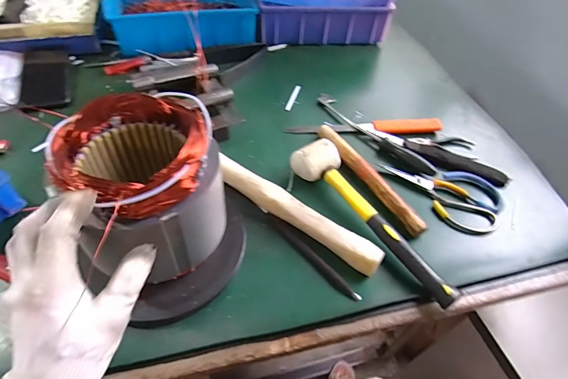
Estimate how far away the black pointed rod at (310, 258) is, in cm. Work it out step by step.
Opposite edges: (266, 213), (357, 301)
Actual size: about 15.9 cm
Apparent size = sqrt((357 - 266)^2 + (301 - 213)^2) = 127 px
Focal length: about 360 px
Depth = focal length * actual size / apparent size = 360 * 15.9 / 127 = 45.1 cm
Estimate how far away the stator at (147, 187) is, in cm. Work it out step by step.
Opposite edges: (147, 94), (148, 282)
Actual size: about 19.9 cm
Apparent size = sqrt((148 - 147)^2 + (282 - 94)^2) = 188 px
Depth = focal length * actual size / apparent size = 360 * 19.9 / 188 = 38.1 cm
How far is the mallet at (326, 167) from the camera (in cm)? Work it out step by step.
Opposite edges: (301, 148), (454, 302)
Actual size: about 29.1 cm
Apparent size = sqrt((454 - 301)^2 + (302 - 148)^2) = 217 px
Depth = focal length * actual size / apparent size = 360 * 29.1 / 217 = 48.3 cm
